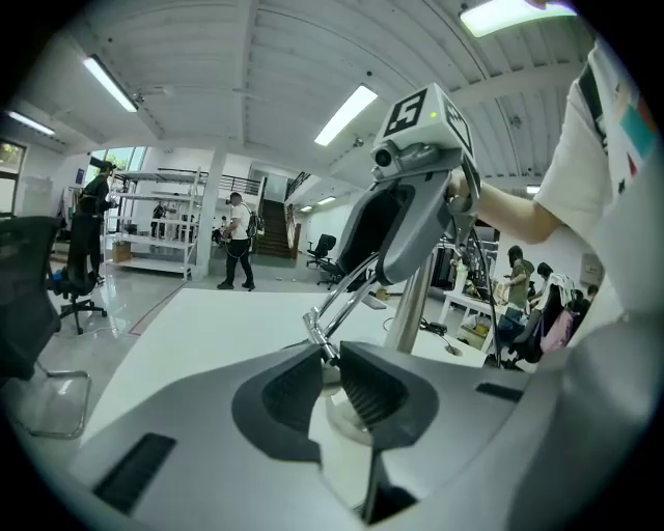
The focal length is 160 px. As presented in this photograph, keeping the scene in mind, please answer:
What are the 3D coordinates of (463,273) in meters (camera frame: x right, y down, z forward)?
(1.326, 0.077, 1.315)

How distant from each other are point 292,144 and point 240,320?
352.9cm

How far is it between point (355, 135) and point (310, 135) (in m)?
0.809

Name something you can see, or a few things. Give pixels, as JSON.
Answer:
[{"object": "chrome rods", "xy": [320, 335]}]

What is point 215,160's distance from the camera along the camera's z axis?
233.6 cm

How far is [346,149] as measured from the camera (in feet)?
8.814

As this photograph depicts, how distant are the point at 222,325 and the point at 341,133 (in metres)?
3.060

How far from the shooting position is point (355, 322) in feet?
1.658

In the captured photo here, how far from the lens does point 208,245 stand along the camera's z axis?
8.730 feet

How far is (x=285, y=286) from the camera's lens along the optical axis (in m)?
3.264

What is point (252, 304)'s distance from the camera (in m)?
0.514

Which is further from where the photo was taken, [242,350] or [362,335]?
[362,335]

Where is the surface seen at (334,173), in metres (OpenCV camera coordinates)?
(0.056, -2.235, 3.471)

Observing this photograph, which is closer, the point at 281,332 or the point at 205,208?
the point at 281,332

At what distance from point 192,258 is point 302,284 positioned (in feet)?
8.192

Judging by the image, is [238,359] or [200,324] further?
[200,324]

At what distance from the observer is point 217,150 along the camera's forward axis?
2.299 metres

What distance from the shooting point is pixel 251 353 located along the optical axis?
301 millimetres
